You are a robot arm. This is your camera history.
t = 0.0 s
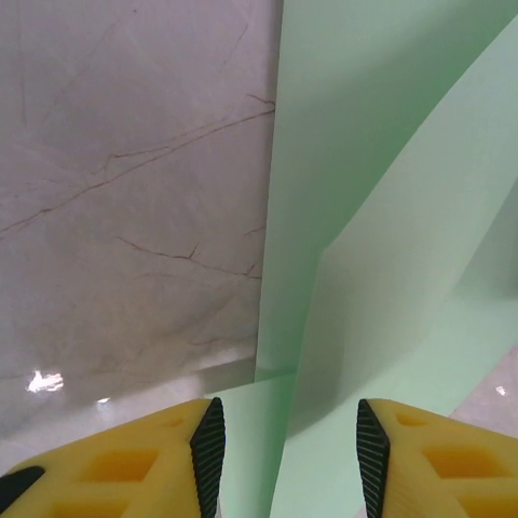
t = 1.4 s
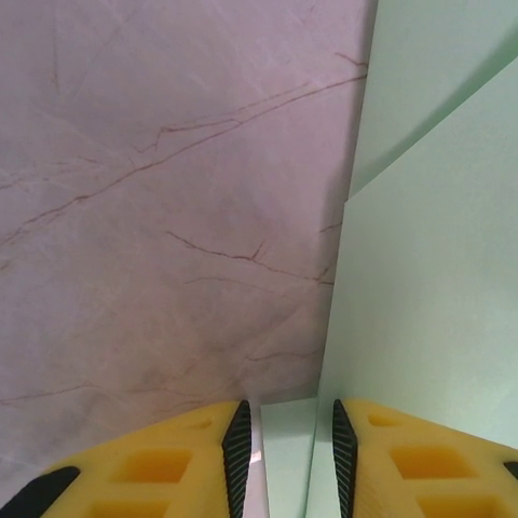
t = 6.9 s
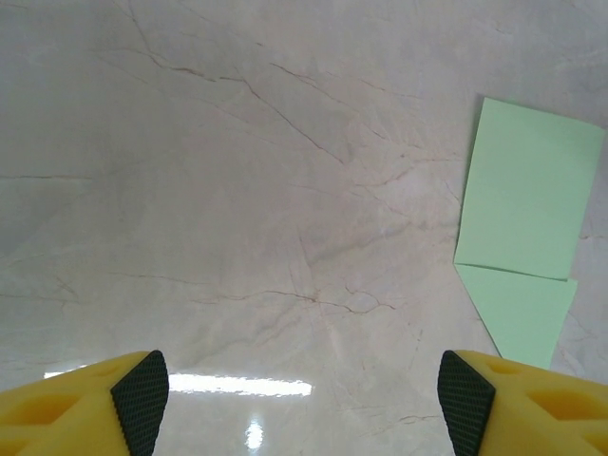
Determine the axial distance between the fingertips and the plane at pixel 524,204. 16.4 centimetres
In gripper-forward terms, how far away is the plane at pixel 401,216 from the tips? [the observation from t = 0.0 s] 4.2 centimetres
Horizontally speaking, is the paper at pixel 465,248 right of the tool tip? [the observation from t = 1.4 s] yes
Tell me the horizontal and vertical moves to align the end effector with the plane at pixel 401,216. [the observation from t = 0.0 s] right: 3.1 centimetres, up: 3.2 centimetres
